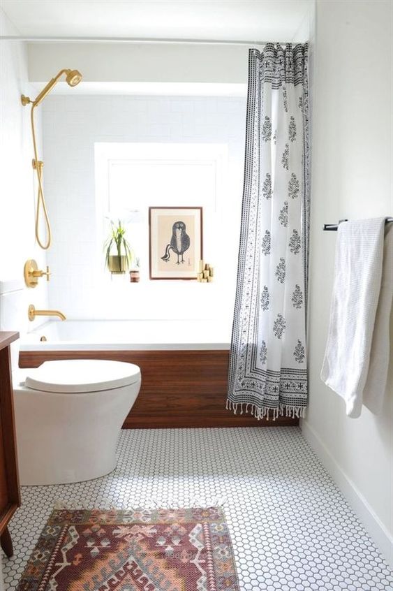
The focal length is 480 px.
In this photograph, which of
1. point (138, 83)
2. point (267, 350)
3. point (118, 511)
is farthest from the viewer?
point (138, 83)

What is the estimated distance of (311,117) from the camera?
2578 mm

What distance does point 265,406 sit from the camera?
2637 mm

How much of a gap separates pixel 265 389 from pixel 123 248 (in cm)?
175

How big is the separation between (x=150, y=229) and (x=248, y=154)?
139 cm

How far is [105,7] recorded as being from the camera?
2625 millimetres

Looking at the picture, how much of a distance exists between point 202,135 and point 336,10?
5.01ft

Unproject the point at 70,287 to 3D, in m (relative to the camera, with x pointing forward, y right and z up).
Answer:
(3.68, -0.98, 0.06)

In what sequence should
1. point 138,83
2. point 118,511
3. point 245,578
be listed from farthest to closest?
point 138,83, point 118,511, point 245,578

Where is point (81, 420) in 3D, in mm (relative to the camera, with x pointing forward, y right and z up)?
(2164, -524, -567)

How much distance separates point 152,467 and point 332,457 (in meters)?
0.88

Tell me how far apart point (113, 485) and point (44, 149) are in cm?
252

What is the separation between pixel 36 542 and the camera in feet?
5.81

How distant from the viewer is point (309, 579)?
1594mm

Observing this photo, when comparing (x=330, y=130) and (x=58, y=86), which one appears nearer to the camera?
(x=330, y=130)

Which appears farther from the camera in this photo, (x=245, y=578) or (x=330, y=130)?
(x=330, y=130)

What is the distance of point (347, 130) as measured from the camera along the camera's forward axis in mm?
2078

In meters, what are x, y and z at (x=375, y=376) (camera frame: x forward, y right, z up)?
(1.66, 0.62, -0.28)

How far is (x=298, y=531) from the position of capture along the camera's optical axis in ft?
6.05

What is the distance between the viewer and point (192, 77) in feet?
10.2

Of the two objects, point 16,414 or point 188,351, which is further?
point 188,351

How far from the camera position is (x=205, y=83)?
312cm

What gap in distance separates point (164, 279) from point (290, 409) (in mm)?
1590
